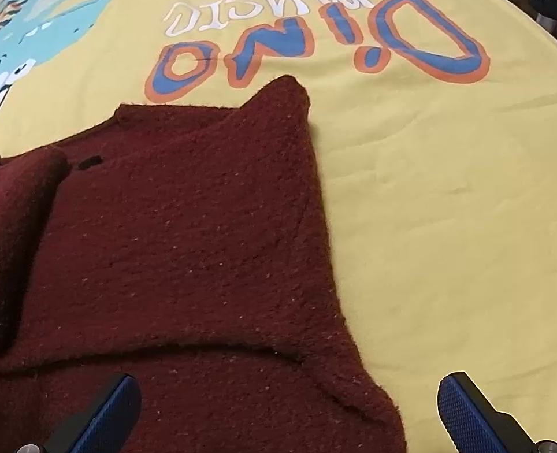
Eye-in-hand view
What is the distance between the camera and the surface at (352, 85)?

About 28 cm from the camera.

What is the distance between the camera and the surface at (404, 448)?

About 14 cm from the camera.

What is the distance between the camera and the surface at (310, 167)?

About 21 cm from the camera.

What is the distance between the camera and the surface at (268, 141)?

About 22 cm from the camera.

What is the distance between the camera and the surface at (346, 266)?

About 20 cm from the camera.

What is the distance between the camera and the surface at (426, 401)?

About 16 cm from the camera.

